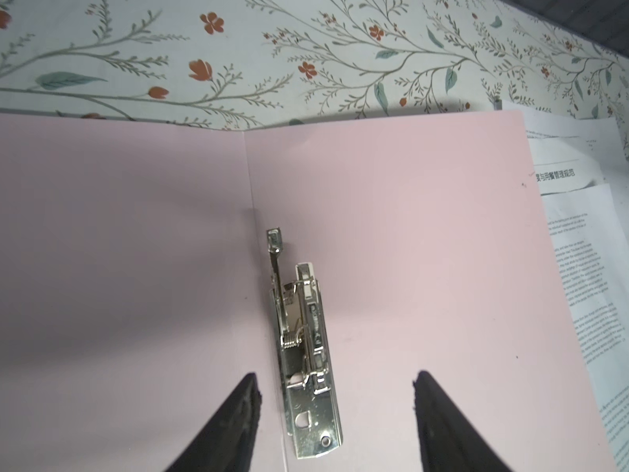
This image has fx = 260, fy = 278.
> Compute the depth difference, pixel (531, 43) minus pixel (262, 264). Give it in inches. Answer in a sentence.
Relative to the camera, pixel (531, 43) is deeper than pixel (262, 264) by 5.9 in.
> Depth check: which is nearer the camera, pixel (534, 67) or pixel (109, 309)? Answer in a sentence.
When pixel (534, 67) and pixel (109, 309) are compared by distance to the camera, the closer is pixel (109, 309).
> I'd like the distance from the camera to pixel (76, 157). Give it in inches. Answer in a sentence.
Along the camera's viewing axis, pixel (76, 157) is 6.4 in out.
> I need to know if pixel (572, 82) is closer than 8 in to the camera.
Nope.
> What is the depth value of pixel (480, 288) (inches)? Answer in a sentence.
In camera coordinates, pixel (480, 288) has a depth of 8.1 in.
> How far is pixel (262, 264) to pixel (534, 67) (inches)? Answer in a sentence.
The 3D distance between pixel (262, 264) and pixel (534, 67) comes to 16.3 in.
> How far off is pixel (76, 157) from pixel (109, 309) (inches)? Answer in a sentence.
The distance separating pixel (109, 309) and pixel (76, 157) is roughly 3.3 in.
